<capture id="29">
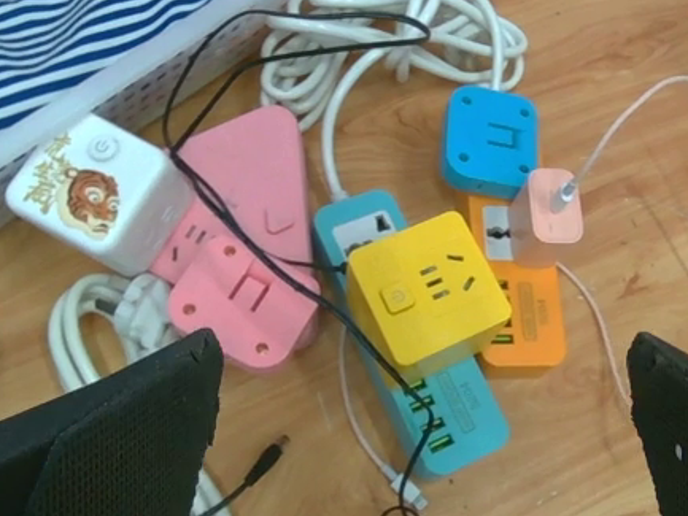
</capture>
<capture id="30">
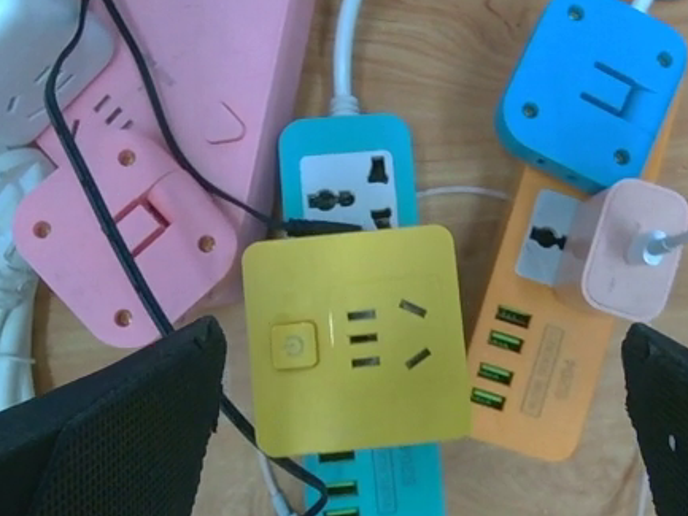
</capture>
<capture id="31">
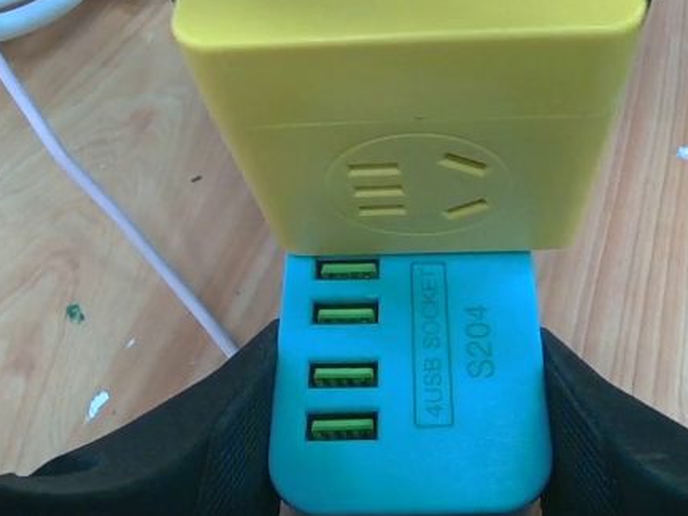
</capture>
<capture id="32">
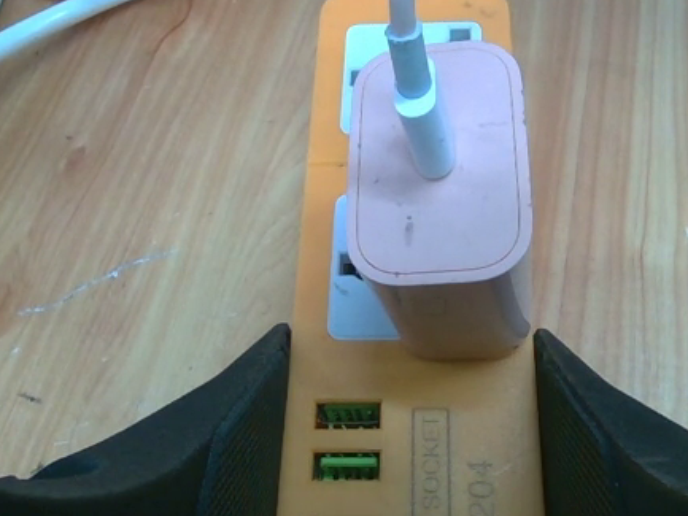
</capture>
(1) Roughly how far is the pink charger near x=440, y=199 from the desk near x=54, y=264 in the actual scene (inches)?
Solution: 5.4 inches
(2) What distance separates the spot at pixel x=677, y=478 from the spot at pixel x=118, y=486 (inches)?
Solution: 2.1 inches
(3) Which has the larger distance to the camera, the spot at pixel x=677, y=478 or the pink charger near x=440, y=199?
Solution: The pink charger near x=440, y=199
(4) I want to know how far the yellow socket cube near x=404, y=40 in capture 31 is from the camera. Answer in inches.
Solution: 3.2 inches
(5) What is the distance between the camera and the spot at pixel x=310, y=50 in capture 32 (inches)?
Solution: 8.5 inches
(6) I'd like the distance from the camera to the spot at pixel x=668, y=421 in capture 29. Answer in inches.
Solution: 4.5 inches
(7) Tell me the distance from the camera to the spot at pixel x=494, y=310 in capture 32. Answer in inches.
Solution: 4.1 inches
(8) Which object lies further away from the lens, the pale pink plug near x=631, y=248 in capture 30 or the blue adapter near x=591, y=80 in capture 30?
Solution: The blue adapter
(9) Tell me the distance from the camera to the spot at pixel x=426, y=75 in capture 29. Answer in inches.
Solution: 18.6 inches
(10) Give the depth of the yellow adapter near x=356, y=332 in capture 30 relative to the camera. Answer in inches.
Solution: 7.4 inches
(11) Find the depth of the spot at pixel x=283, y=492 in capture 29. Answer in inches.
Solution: 14.1 inches
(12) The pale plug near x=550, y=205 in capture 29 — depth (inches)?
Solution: 13.7 inches
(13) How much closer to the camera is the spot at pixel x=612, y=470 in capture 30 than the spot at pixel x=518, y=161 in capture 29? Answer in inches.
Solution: 4.7 inches
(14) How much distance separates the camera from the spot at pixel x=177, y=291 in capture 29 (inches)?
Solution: 13.5 inches
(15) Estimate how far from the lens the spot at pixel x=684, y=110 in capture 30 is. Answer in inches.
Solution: 11.1 inches
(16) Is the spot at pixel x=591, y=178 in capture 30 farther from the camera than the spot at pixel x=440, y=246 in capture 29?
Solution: No
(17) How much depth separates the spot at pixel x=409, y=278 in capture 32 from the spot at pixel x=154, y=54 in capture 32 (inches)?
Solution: 5.1 inches
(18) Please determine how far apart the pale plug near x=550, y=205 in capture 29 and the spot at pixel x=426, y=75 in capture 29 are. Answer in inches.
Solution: 6.6 inches
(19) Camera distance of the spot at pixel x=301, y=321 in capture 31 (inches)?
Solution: 5.0 inches
